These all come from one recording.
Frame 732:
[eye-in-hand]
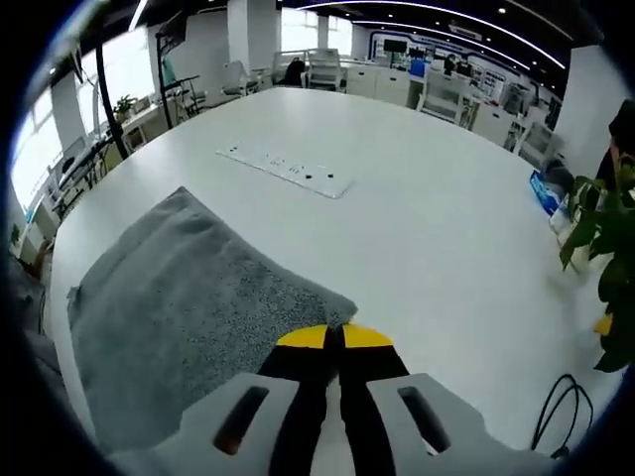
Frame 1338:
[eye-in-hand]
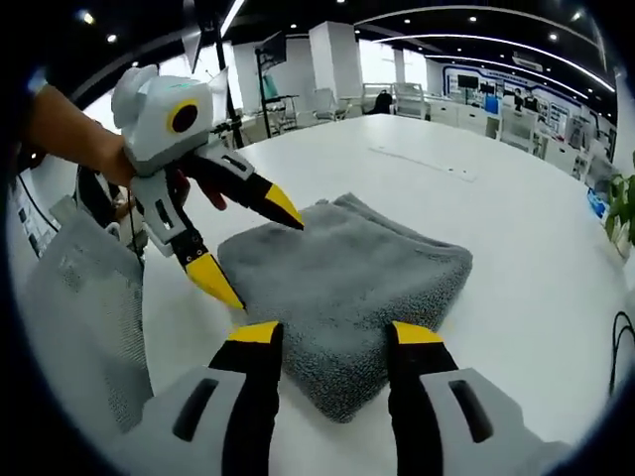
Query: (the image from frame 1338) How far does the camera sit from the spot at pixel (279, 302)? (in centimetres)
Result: 16 centimeters.
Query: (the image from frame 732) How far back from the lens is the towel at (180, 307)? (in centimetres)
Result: 16 centimeters.
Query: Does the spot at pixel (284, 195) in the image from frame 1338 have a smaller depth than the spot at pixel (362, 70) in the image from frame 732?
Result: Yep.
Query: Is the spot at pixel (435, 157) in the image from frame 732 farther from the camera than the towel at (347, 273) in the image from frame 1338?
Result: Yep.
